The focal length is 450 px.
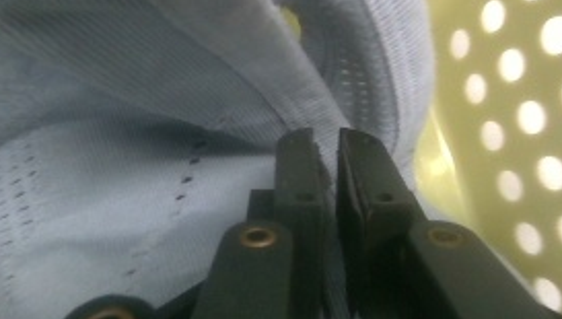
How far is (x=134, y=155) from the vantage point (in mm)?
104

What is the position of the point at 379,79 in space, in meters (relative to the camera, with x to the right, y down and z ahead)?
(0.020, -0.016, 0.088)

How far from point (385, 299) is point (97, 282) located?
0.057m

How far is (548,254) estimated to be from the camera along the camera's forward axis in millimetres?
116

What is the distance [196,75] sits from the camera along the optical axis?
0.089 m

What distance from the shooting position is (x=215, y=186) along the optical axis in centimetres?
10.1

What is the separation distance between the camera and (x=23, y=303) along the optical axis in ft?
0.295

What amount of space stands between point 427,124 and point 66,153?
11.0cm

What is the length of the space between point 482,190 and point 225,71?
92mm

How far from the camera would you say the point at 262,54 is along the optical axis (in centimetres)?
8.2

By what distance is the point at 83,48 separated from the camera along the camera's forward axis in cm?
8.3

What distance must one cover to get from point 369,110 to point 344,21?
0.019 meters

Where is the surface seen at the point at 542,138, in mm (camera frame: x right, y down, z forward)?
(67, -5, 113)

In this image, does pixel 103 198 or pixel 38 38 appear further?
pixel 103 198

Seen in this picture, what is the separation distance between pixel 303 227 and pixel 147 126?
5.3cm

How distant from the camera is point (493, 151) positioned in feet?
0.425

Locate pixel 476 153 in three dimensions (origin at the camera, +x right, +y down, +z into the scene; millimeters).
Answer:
(60, -2, 136)

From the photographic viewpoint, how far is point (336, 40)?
8.6 cm

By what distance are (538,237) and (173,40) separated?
4.12 inches

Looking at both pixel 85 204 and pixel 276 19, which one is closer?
pixel 276 19
